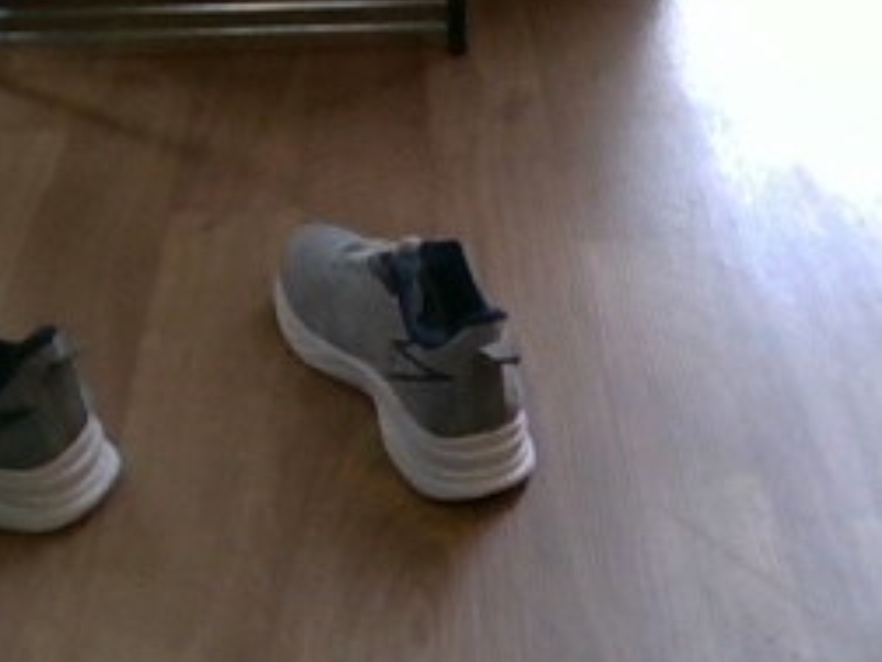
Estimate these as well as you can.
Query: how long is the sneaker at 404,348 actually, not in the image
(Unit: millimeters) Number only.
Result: 199
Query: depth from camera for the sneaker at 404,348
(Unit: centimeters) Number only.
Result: 79.6
